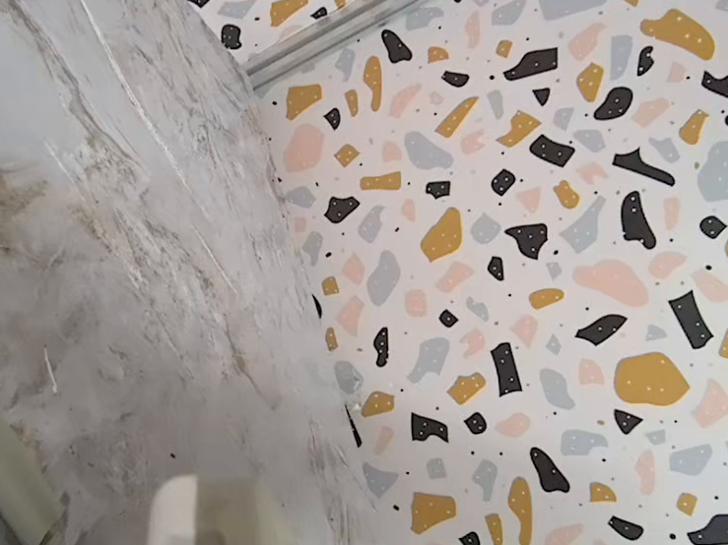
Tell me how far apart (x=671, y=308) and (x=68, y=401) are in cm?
65.8

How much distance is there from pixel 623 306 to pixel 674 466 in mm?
158

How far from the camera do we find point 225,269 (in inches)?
19.79

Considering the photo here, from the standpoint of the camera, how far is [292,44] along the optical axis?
0.850 m

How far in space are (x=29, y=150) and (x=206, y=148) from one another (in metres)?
0.267

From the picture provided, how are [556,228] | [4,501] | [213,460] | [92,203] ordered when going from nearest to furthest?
[4,501] → [92,203] → [213,460] → [556,228]

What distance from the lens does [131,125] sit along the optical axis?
421 millimetres

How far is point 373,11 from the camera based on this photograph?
2.773ft

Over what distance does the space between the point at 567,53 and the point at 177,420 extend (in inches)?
25.39

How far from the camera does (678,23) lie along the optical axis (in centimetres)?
80.1

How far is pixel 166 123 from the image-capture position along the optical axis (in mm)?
489

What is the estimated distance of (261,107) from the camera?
0.873 m

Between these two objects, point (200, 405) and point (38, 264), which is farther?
point (200, 405)

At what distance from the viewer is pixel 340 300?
0.815 metres

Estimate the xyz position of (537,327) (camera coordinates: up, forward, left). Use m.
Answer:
(-0.059, 0.774, -0.180)

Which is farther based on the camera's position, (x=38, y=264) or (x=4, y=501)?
(x=38, y=264)

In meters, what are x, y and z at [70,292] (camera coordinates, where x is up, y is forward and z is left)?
(-0.009, 0.289, 0.138)

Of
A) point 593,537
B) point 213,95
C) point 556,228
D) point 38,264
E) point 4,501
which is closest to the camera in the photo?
point 4,501

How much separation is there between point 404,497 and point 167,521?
0.718 meters

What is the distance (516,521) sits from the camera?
0.739 m

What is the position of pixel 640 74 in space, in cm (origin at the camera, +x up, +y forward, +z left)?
(19.8, 80.0, -28.7)

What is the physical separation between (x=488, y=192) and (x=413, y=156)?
0.096m

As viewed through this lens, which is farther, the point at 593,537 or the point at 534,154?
the point at 534,154
